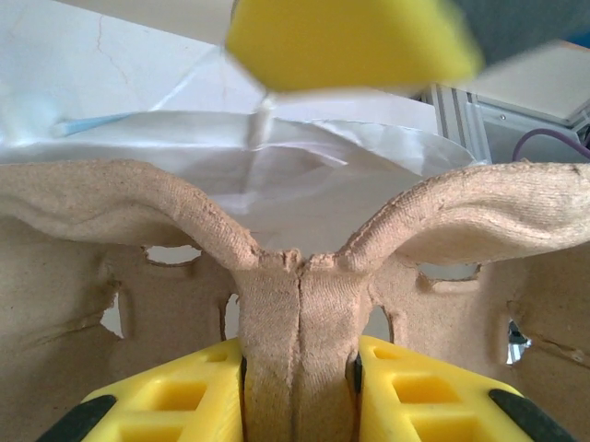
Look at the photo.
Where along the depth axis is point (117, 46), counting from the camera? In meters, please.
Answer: 0.468 meters, roughly.
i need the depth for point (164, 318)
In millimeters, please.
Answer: Maybe 112 millimeters.
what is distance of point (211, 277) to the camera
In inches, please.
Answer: About 4.2 inches.
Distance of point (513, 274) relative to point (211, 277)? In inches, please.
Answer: About 3.8 inches apart.
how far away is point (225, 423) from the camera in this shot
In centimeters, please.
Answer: It's roughly 6.0 centimeters from the lens.
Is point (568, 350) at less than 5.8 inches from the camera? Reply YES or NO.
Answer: YES.
